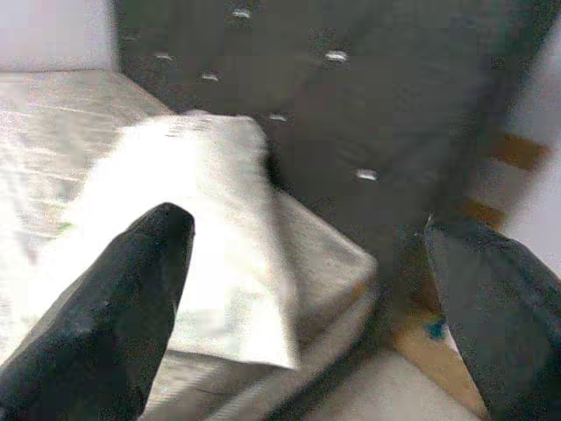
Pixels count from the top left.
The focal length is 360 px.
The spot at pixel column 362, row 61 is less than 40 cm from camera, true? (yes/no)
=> No
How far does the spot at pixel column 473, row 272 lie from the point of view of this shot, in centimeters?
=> 8.1 cm
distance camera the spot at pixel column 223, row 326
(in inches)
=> 16.7 in
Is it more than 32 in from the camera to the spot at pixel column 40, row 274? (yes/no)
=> No
